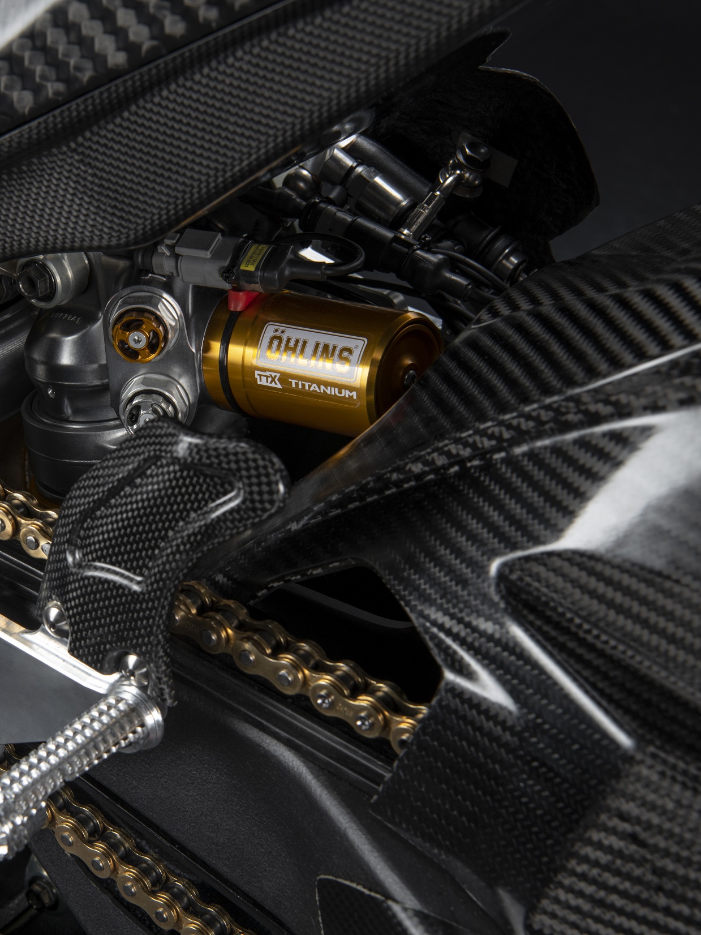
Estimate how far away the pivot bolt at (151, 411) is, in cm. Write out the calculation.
Endpoints: (121, 418), (171, 401)
Real size: about 2.1 cm
Size in pixels = sqrt((171 - 121)^2 + (418 - 401)^2) = 53 px
Focal length: about 2140 px
Distance = focal length * real size / size in pixels = 2140 * 2.1 / 53 = 84.8 cm
